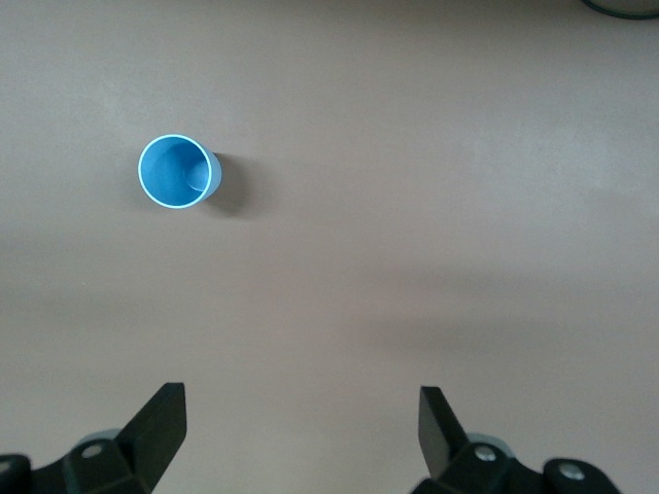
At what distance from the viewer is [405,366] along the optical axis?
0.590 m

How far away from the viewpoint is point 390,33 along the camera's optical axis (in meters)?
0.511

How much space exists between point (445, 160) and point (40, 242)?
562 mm

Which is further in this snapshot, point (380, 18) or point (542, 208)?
point (542, 208)

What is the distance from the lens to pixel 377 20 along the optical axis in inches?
19.99

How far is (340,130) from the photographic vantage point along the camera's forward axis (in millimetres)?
530

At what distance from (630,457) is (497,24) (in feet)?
2.250

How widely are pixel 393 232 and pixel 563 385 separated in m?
0.359

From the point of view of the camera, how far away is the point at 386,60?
1.695 feet

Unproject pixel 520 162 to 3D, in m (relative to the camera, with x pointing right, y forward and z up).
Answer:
(0.260, 0.547, 0.119)

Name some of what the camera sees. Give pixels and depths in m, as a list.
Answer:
- cup (178, 172): 0.517 m

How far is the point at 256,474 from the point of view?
0.610 m

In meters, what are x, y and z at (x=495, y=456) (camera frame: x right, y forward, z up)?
(0.042, 0.102, -0.054)

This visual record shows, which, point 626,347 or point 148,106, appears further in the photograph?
point 626,347

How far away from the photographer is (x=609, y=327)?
1.944 feet

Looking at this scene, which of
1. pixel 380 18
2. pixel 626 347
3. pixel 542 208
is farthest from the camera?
pixel 626 347

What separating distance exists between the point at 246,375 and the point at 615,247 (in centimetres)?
56.8

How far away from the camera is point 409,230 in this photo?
0.557 meters
